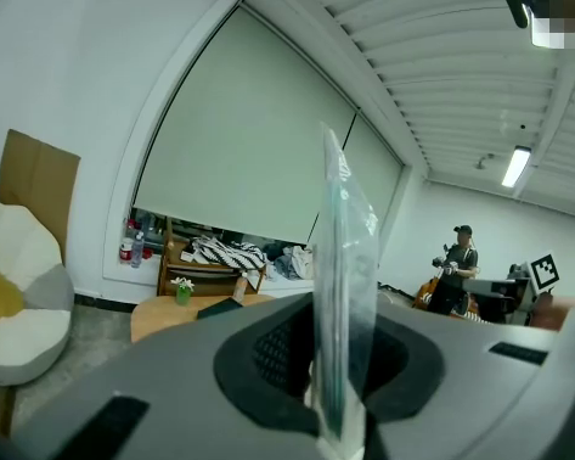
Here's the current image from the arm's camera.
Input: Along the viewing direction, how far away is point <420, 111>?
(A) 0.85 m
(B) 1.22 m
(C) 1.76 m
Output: (C) 1.76 m
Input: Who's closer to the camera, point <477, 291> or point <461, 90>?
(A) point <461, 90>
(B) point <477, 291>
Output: (B) point <477, 291>
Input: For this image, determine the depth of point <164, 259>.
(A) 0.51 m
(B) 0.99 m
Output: (B) 0.99 m
